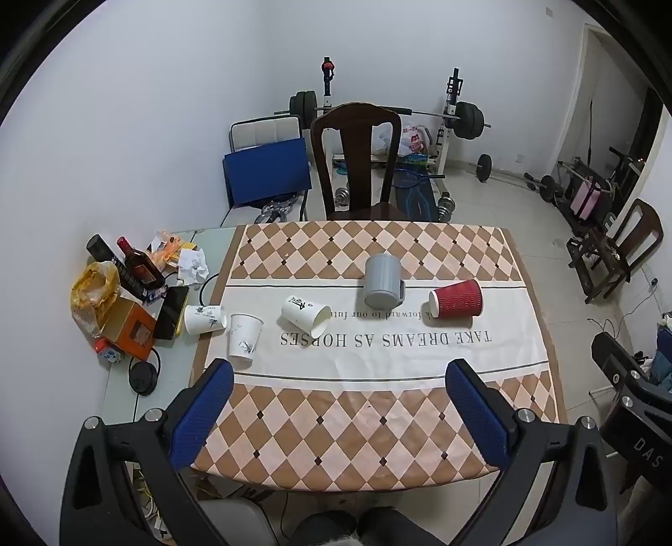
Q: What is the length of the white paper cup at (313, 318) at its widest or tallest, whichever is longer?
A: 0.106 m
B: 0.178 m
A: A
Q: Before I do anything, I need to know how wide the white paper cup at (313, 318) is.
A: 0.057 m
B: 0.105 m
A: A
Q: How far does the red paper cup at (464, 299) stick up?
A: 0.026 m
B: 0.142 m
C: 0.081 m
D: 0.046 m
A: C
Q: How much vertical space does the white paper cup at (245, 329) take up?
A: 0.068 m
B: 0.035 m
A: A
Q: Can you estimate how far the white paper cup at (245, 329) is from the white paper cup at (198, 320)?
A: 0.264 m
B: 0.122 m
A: B
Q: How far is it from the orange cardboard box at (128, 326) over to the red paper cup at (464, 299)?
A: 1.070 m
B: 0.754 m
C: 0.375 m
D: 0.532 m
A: B
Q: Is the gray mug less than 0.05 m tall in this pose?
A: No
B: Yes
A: A
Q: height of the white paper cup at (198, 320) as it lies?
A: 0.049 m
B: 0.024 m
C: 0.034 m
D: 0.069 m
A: D
